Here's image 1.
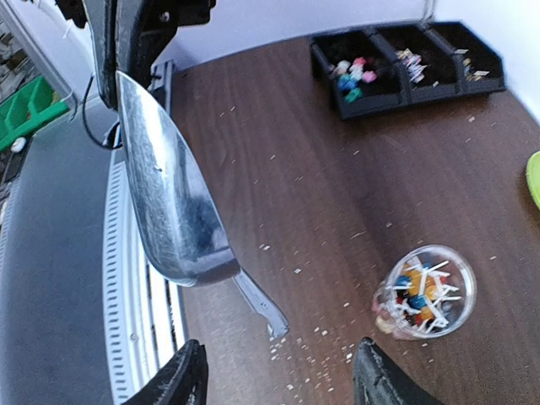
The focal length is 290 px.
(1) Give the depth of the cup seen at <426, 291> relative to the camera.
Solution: Roughly 25.2 cm.
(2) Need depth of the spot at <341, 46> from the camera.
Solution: Roughly 47.8 cm.
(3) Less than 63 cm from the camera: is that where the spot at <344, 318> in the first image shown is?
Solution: Yes.
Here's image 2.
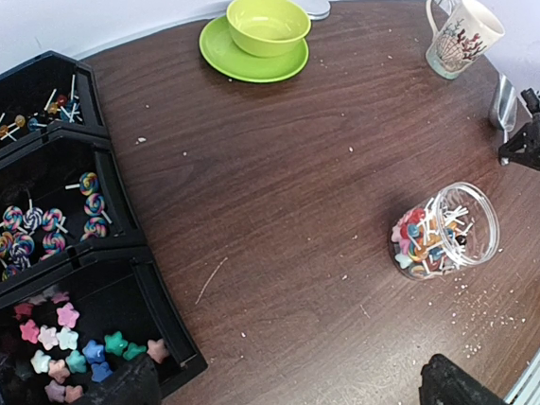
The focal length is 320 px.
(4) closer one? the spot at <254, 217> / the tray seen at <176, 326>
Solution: The tray seen at <176, 326>.
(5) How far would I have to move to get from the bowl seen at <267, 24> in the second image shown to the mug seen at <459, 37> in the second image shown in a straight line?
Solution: Roughly 31.0 cm.
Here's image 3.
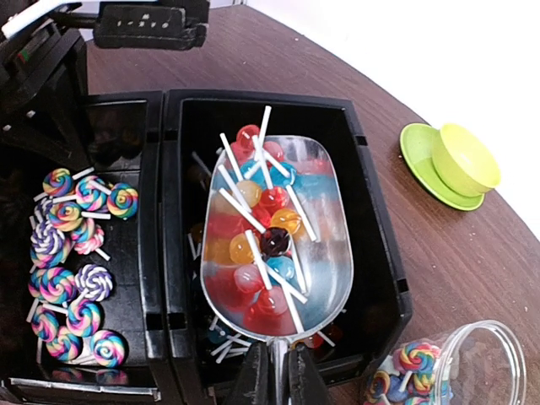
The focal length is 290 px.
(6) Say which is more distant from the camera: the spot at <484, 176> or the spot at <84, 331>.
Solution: The spot at <484, 176>.
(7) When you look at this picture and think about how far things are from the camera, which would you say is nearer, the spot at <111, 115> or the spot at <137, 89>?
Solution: The spot at <111, 115>.
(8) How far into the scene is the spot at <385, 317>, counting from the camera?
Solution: Roughly 14.2 cm.
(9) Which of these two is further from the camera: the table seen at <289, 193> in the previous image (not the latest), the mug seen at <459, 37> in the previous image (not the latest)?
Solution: The mug.
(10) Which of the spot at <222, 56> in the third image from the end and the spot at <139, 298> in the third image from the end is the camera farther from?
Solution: The spot at <222, 56> in the third image from the end.
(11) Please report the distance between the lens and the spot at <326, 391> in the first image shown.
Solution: Roughly 26.7 cm.
